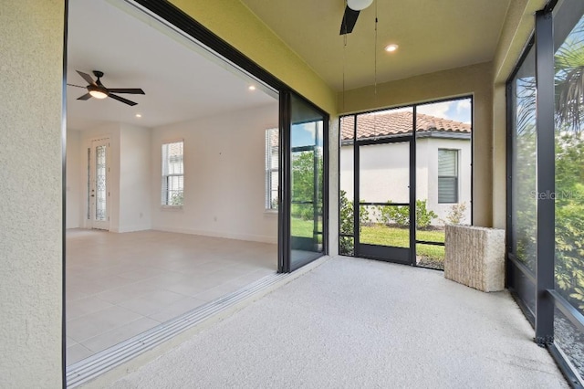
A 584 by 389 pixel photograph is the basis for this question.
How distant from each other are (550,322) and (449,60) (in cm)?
322

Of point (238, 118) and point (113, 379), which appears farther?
point (238, 118)

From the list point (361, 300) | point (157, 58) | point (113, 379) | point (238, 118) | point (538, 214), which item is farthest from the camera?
point (238, 118)

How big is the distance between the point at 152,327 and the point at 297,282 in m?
1.71

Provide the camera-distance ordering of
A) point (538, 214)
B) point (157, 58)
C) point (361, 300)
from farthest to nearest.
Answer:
point (157, 58) → point (361, 300) → point (538, 214)

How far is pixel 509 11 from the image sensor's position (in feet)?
8.48

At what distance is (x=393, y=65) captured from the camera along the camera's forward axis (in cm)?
379

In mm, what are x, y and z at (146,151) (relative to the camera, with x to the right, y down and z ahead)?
(-4131, -1230, 7668)

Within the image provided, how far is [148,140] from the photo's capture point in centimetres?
771

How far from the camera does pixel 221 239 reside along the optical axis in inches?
241

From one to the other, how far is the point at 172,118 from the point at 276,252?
446 cm

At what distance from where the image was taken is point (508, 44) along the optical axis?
2.63m

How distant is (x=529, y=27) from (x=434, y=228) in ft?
8.80

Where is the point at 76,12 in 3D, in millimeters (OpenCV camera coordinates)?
(-2152, -1815, 2693)

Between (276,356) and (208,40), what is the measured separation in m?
2.56

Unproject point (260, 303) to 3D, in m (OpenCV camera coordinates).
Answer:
(-0.32, 1.10, 2.72)

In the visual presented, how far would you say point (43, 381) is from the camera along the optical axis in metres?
1.28

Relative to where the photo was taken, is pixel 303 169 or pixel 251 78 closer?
pixel 251 78

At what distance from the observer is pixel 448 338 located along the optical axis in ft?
6.80

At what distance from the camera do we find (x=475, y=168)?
368cm

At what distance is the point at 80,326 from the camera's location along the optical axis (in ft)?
6.98

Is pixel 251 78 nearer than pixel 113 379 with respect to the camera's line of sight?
No

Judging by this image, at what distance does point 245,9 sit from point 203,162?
4.57m
